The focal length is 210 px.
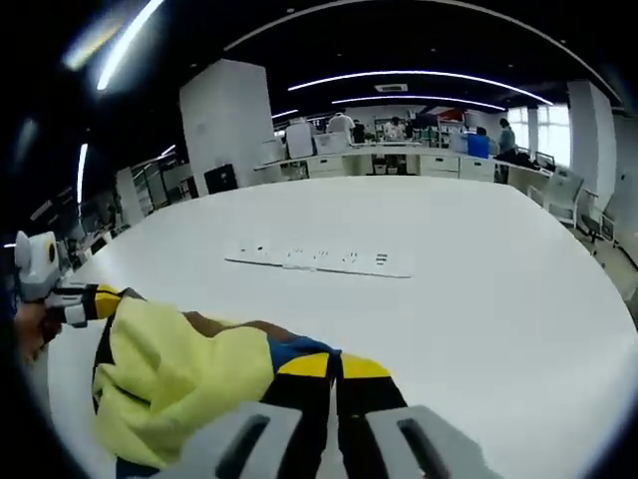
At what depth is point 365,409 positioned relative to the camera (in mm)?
59

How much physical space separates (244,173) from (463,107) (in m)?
5.980

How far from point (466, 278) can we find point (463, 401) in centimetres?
15.2

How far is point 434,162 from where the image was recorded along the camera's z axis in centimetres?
164.6

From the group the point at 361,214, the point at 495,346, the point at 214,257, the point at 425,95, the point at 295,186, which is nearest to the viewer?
the point at 495,346

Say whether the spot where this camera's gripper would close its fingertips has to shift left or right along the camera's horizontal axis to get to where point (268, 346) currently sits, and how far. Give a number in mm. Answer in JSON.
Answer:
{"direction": "left", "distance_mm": 49}

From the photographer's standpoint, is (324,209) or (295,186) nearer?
(324,209)

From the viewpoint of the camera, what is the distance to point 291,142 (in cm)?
197.7

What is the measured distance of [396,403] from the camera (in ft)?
0.199

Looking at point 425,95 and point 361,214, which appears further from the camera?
point 425,95

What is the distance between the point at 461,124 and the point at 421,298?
5.779 meters

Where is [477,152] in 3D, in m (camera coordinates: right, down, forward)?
(1.509, -1.054, 1.572)

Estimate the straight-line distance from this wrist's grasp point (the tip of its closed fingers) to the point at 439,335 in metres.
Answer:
0.094

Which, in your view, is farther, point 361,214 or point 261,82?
point 261,82

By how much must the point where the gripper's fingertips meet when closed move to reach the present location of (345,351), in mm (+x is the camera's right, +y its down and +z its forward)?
(2, 27, 37)

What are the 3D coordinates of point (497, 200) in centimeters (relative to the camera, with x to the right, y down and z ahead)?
(47.6, -15.5, 43.9)

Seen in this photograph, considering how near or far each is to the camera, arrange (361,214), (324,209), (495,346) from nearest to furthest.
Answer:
(495,346) < (361,214) < (324,209)

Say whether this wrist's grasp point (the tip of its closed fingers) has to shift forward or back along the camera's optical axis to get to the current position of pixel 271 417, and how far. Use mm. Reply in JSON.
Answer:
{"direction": "back", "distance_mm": 76}

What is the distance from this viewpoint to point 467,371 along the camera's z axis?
0.400 feet

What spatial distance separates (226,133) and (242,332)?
277.4 cm

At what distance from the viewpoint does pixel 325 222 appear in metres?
0.414

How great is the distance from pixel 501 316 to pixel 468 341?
0.185 feet

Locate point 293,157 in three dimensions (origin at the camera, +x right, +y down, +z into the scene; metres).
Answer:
(-0.389, -1.058, 2.077)

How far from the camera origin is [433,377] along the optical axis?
5.01 inches

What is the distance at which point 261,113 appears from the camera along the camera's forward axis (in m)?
2.427

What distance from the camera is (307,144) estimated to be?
1.968m

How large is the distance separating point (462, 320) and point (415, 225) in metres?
0.221
